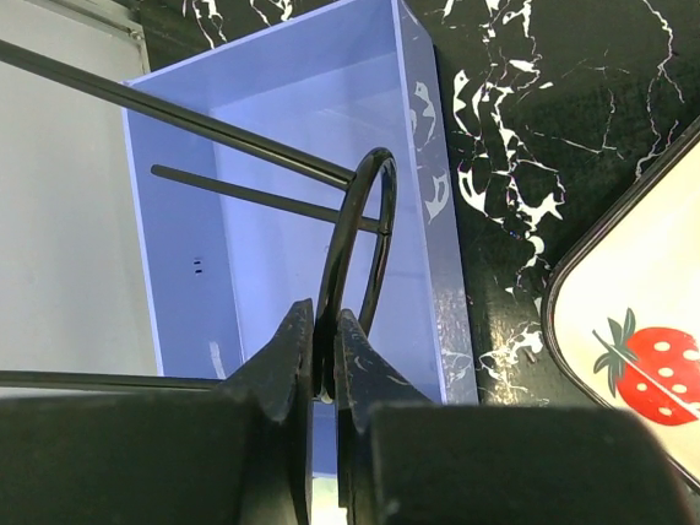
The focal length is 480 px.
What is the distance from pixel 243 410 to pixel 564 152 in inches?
9.84

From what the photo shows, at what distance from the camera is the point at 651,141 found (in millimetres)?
233

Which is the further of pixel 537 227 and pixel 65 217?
pixel 65 217

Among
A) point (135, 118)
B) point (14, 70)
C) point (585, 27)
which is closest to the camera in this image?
point (585, 27)

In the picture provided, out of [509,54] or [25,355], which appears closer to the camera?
[509,54]

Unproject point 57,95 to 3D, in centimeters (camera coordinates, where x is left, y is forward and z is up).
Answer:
(20.4, 32.1, 11.6)

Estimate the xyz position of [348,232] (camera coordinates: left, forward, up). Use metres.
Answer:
(0.000, 0.117, 0.007)

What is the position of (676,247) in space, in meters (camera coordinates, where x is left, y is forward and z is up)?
(-0.153, 0.227, 0.007)

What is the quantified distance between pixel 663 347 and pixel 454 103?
0.538ft

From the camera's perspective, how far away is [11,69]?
0.295 m

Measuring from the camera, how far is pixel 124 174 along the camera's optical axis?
0.372m

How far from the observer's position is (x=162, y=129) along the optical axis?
0.289 metres

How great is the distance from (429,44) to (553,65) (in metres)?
0.065

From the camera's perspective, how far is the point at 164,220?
11.18 inches

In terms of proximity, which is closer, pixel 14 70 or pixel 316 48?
pixel 316 48

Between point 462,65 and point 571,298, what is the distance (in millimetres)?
138

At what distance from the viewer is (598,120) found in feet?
0.789

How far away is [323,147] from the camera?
11.75 inches

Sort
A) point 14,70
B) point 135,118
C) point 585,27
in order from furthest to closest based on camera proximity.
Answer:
point 14,70 → point 135,118 → point 585,27

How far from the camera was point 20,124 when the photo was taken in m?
0.297

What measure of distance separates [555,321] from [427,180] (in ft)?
0.319

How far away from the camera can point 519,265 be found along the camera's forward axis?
26.2 centimetres

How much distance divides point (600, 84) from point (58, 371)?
358 mm
